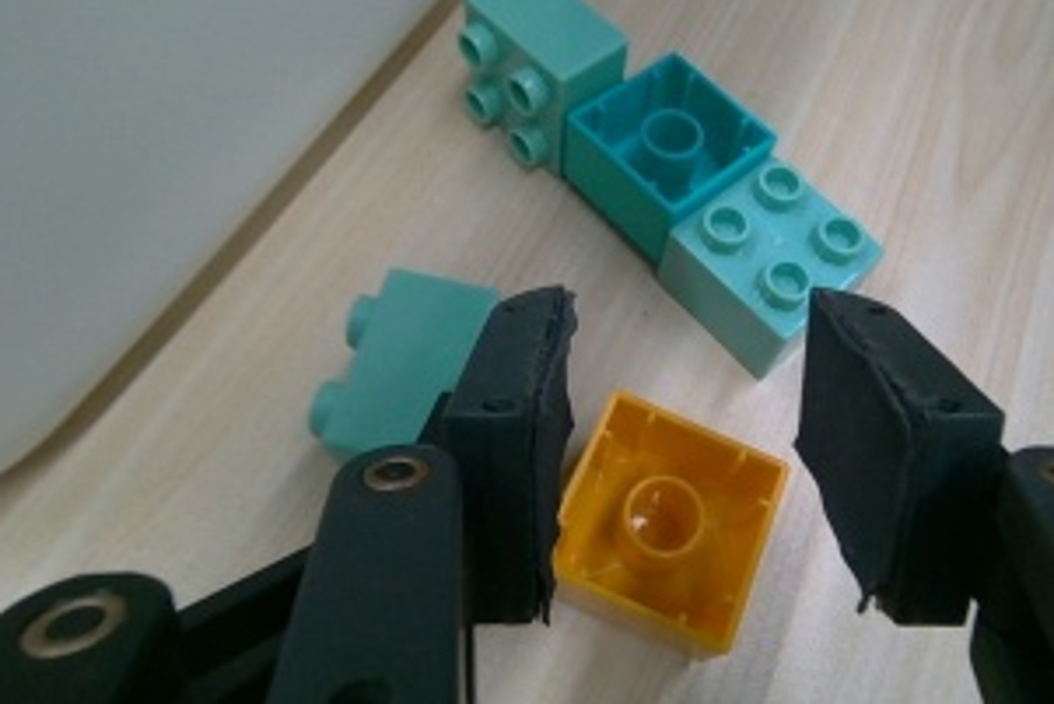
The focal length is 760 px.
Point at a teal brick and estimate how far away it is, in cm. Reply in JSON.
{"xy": [768, 243], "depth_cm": 15.0}
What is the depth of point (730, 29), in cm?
20.6
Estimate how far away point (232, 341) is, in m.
0.150
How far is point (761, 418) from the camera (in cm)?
15.3
